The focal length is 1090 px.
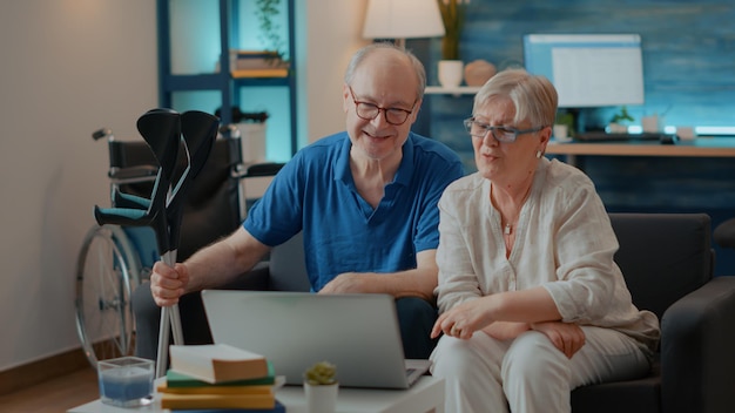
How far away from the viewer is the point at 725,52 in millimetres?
5348

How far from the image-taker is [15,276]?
4.08 m

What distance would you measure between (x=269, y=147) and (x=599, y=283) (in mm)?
3348

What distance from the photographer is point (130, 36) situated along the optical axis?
15.8ft

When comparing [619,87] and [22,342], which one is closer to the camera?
[22,342]

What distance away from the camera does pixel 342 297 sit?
5.91 feet

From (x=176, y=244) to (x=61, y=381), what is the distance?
7.08 ft

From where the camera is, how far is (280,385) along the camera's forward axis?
70.0 inches

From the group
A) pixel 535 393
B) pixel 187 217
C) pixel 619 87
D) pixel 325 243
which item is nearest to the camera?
pixel 535 393

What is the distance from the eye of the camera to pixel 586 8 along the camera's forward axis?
18.3 feet

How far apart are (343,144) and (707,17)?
325cm

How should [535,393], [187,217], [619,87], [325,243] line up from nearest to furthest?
1. [535,393]
2. [325,243]
3. [187,217]
4. [619,87]

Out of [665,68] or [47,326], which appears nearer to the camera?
[47,326]

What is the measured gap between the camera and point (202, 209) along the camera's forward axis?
4152mm

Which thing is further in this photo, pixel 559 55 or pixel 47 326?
pixel 559 55

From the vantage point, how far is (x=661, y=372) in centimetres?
229

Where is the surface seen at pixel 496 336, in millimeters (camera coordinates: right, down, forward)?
(271, 273, 2305)

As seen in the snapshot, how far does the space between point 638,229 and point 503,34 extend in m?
3.16

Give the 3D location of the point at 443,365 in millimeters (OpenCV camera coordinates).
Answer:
(154, 324, 2229)

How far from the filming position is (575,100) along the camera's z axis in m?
5.46

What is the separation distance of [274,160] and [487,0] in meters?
1.42

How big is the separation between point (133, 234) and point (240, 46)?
5.22 feet

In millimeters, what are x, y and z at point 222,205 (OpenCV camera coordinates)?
(-559, -2, 4219)
